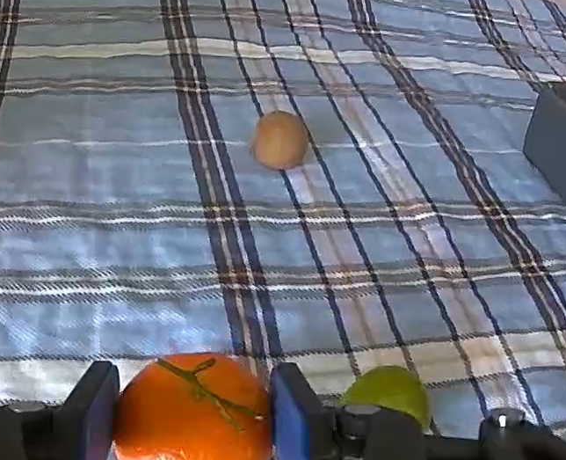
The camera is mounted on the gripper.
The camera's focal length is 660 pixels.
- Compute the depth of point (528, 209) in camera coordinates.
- 29.9 cm
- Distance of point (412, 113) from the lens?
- 34.2 cm
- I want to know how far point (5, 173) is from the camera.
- 25.8 cm
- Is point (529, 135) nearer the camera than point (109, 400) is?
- nope
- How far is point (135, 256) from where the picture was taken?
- 23.6 cm
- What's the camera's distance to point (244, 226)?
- 25.7 cm
